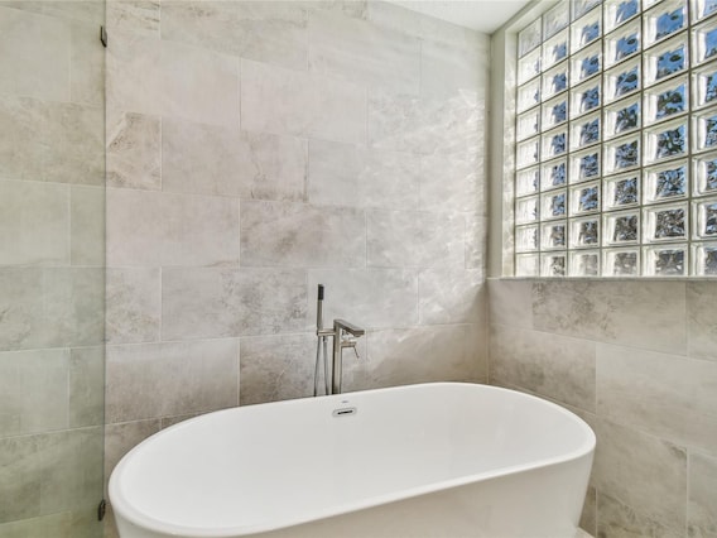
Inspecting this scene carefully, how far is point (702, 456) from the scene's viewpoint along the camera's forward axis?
3.92 ft

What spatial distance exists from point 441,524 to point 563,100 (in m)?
1.83

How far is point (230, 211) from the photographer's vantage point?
149 centimetres

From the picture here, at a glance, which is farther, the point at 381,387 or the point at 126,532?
the point at 381,387

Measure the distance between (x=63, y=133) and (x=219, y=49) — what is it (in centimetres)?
69

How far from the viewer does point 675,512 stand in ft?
4.12

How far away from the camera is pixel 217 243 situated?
1469mm

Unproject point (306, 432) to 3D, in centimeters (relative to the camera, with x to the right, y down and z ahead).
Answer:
(-21, 64, 140)

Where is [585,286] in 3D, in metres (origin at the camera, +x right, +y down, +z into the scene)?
(0.95, 0.07, 1.56)

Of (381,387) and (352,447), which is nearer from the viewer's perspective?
(352,447)

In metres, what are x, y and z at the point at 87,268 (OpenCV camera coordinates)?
(-0.94, 0.00, 1.21)

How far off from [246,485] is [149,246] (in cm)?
97

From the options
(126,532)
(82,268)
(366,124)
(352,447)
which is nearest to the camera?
(126,532)

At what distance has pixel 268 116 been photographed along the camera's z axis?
5.13 feet

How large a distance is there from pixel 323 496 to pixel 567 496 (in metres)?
0.84

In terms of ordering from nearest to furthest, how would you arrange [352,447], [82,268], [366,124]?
[82,268] < [352,447] < [366,124]

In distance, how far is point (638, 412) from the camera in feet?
4.49

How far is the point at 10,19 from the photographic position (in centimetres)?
92

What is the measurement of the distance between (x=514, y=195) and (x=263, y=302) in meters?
1.45

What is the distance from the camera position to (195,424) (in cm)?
121

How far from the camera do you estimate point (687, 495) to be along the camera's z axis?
1229 millimetres

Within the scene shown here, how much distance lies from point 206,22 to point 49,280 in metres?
1.18

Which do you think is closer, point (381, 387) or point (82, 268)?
point (82, 268)
